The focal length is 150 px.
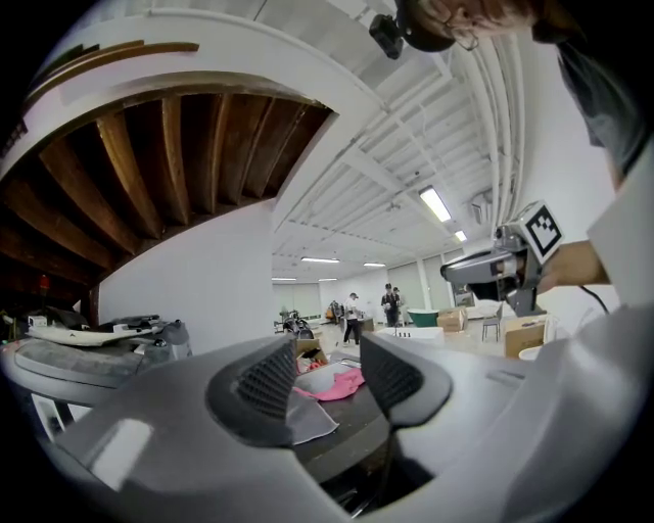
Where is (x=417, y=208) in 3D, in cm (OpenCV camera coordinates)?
(137.0, -80.8, 213.2)

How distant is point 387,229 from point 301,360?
2886 mm

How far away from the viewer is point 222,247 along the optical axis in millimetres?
1302

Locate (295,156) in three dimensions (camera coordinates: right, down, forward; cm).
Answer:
(-31.6, -99.6, 129.0)

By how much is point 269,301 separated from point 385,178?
6.015ft

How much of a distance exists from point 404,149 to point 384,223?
1.608m

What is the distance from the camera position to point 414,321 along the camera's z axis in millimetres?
5239

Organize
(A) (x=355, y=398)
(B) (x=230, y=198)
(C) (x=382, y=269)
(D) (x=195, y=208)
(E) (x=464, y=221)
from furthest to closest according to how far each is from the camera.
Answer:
(C) (x=382, y=269) → (E) (x=464, y=221) → (B) (x=230, y=198) → (D) (x=195, y=208) → (A) (x=355, y=398)

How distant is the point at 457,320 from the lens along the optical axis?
3554mm

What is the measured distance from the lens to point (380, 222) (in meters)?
2.807

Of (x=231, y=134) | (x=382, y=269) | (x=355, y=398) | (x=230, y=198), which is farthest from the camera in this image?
(x=382, y=269)

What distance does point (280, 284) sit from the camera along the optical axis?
532.9cm

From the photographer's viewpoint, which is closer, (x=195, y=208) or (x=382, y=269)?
(x=195, y=208)

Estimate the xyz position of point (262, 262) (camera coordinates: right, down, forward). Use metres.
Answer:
(-0.707, 0.012, 1.555)

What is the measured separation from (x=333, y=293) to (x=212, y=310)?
4.700 meters

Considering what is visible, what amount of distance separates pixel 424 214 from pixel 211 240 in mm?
2991

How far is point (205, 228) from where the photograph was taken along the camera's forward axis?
1228 millimetres

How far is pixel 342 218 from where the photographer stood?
261.4cm

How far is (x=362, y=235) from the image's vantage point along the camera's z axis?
334.4cm

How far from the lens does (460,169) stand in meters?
1.480

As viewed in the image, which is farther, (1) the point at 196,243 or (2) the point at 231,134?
(1) the point at 196,243

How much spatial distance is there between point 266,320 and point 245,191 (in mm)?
1373

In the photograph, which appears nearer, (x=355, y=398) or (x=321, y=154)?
(x=355, y=398)
